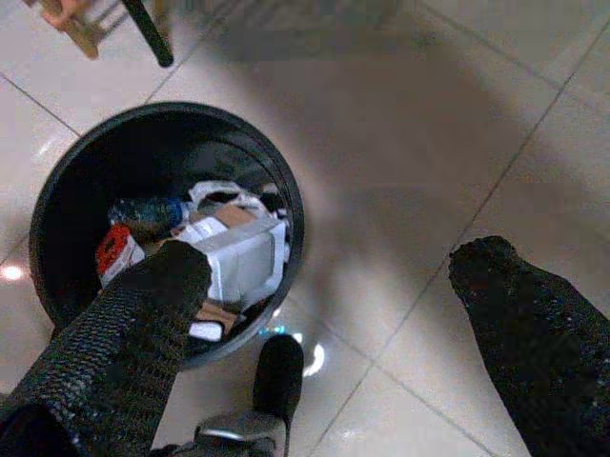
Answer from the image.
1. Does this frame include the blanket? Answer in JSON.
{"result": false}
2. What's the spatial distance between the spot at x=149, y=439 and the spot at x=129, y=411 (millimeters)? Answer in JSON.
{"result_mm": 12}
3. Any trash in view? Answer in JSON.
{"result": true}
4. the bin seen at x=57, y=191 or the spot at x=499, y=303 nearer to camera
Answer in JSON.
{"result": "spot at x=499, y=303"}
